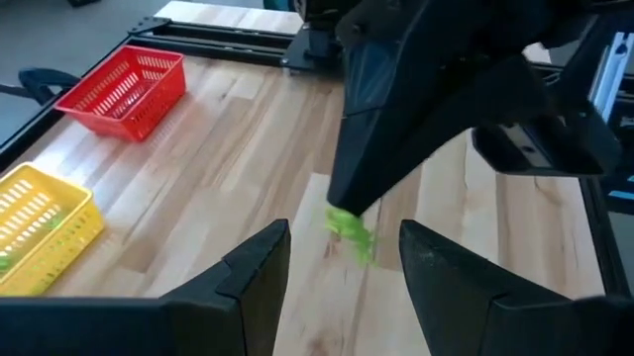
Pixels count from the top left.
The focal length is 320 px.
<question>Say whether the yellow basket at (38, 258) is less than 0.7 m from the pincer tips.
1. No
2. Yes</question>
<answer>2.</answer>
